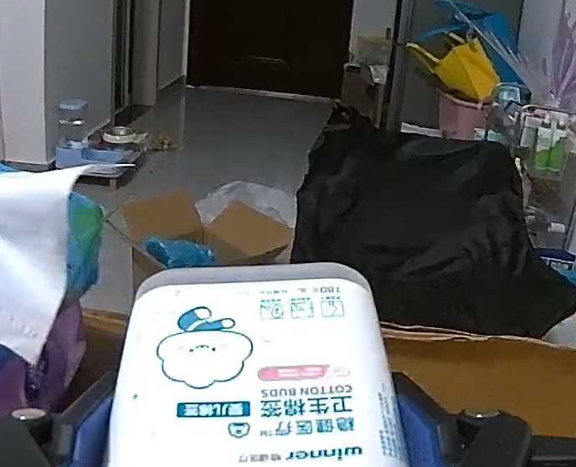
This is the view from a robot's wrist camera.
### depth from camera for the surface at <481, 461>
Measure in feet.
0.3

### Which one is more distant from the lens: the surface at <532, 290> or the surface at <26, 17>?
surface at <26, 17>

### How far from the camera would you say the surface at <515, 87> is in feet?
6.5

